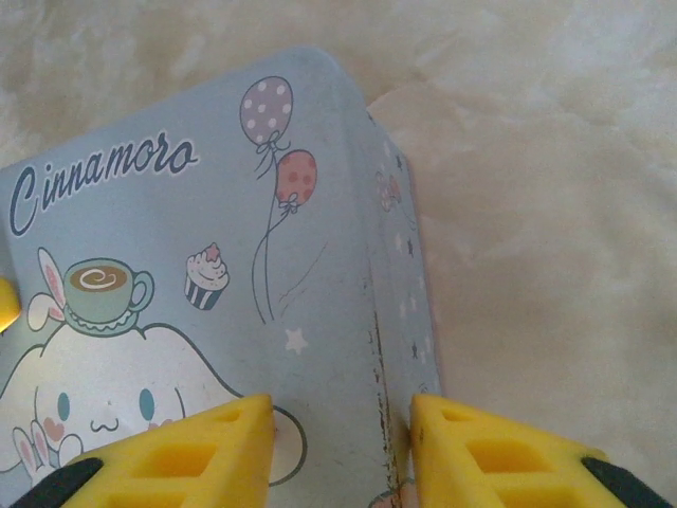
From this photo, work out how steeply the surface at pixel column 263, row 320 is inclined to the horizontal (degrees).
1 degree
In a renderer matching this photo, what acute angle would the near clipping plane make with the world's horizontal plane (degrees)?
24 degrees
